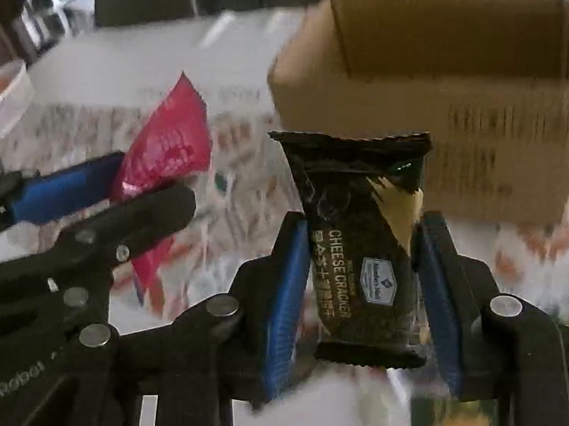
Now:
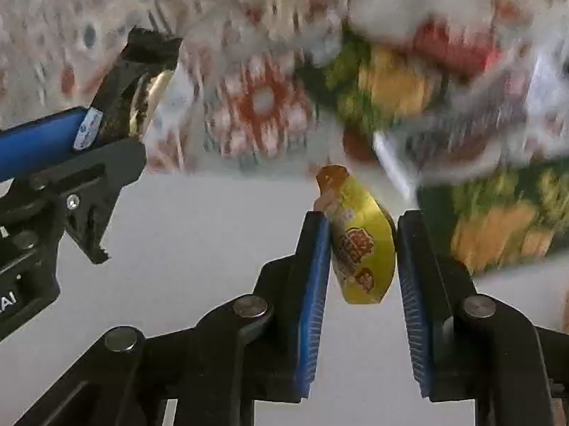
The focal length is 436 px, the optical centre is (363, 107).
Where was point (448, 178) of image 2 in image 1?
[434, 393]
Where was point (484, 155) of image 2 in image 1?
hidden
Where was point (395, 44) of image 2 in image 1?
hidden
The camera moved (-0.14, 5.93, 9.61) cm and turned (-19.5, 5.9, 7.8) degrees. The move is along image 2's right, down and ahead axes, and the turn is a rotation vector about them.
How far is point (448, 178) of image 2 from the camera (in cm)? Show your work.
Match in image 1: (434, 393)
Lens distortion: too large to triangulate
Estimated depth ~ 20.7 cm
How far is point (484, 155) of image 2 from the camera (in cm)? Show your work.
Match in image 1: hidden, so can't triangulate
Estimated depth ~ 21.2 cm
